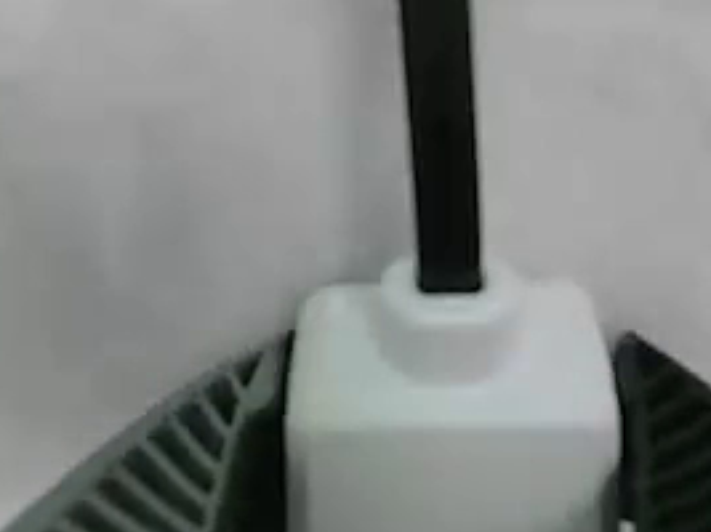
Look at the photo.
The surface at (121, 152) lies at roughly twelve centimetres from the camera.
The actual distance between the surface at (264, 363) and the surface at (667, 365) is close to four centimetres.
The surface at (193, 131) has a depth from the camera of eleven centimetres.
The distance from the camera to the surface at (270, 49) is eleven centimetres.
